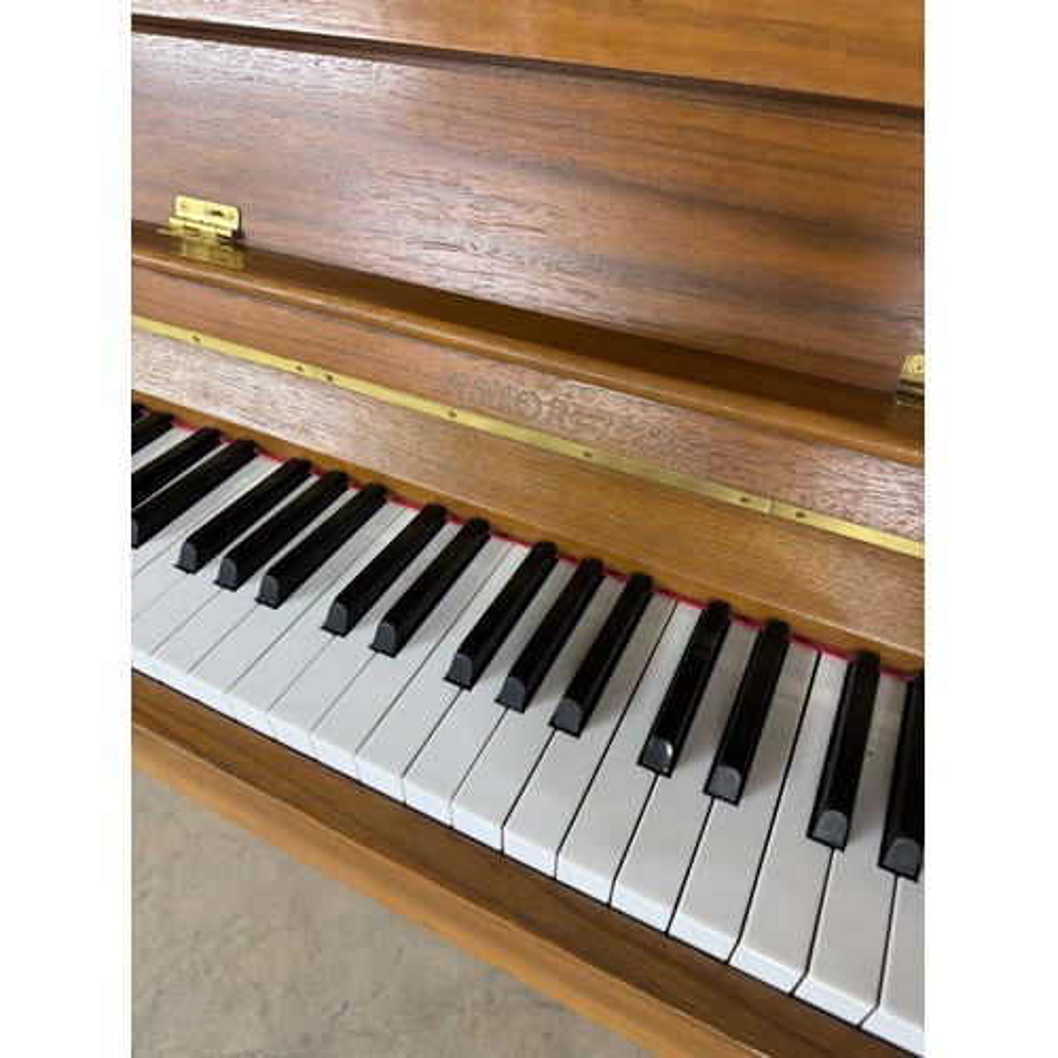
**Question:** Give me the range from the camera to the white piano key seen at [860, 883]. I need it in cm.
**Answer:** 42.0 cm.

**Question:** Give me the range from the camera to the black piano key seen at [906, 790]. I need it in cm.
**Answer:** 43.0 cm.

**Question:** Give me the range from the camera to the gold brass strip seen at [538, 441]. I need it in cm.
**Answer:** 48.5 cm.

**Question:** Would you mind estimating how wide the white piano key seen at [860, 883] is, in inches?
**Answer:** It measures about 0.9 in.

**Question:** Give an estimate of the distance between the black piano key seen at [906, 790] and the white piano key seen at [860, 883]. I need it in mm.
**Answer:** I get 40 mm.

